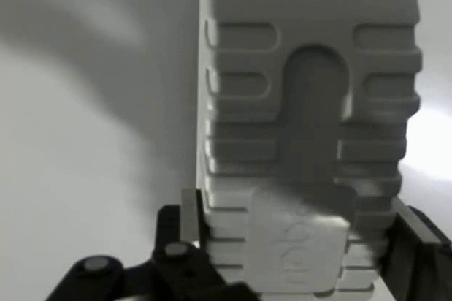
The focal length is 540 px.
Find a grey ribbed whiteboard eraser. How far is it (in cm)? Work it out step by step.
Location: (309, 60)
Opposite edges: (198, 148), (405, 151)
Apparent size = sqrt((405 - 198)^2 + (151 - 148)^2) = 207 px
Physical size: about 5.4 cm
Distance = focal length * physical size / apparent size = 540 * 5.4 / 207 = 14.1 cm
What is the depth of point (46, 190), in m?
0.20
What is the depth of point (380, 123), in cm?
13.9
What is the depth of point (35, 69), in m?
0.17
